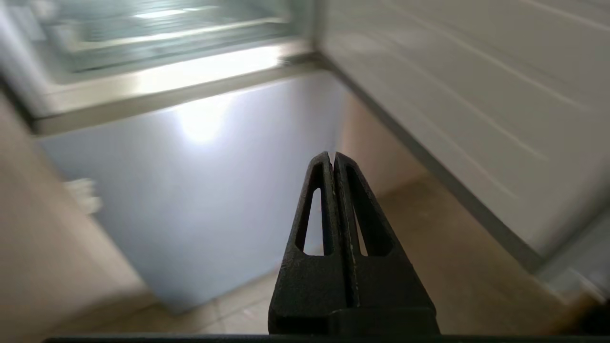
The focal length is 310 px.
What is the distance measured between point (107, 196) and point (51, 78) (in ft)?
0.97

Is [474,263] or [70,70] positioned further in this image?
[474,263]

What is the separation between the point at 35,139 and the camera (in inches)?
22.95

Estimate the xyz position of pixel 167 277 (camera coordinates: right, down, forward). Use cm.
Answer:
(-45.5, 34.5, 99.2)

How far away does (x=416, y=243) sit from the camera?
1253 millimetres

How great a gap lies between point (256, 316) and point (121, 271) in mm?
464

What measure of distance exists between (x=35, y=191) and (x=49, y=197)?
1.17 inches

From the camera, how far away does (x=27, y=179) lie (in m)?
0.66

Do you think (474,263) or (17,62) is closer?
(17,62)

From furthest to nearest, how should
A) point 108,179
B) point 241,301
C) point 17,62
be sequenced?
1. point 241,301
2. point 108,179
3. point 17,62

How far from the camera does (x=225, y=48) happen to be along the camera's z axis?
667 millimetres

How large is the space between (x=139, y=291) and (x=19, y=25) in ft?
2.95

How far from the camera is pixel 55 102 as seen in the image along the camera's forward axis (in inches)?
20.99

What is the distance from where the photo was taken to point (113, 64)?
0.56 m

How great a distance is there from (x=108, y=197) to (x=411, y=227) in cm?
109.1

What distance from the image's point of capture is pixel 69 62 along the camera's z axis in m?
0.52

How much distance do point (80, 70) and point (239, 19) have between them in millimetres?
316

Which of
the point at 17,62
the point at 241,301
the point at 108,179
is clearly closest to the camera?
the point at 17,62

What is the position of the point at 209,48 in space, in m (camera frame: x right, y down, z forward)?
(-0.206, -0.258, 0.649)

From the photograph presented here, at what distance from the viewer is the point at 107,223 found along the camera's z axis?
2.549 feet

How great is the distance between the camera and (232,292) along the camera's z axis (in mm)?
1138

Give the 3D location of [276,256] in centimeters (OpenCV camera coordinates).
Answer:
(-11.7, 32.4, 117.6)
